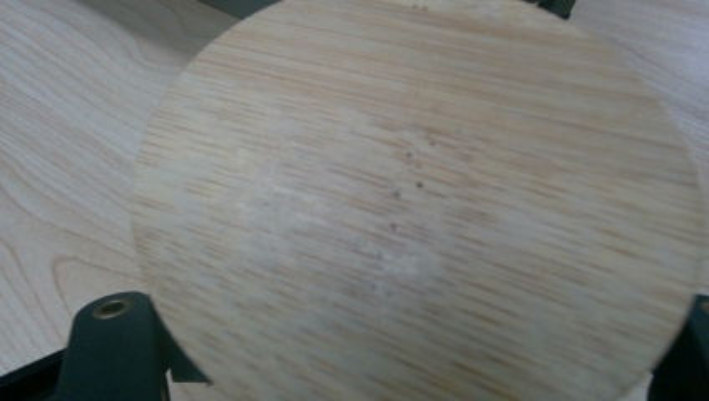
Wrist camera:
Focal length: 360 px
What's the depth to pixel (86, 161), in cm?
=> 13
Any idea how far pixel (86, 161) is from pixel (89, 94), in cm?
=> 4
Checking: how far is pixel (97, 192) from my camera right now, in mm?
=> 126
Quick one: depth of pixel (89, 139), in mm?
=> 140
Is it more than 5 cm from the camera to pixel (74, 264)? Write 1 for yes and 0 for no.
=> 1
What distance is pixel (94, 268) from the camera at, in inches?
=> 4
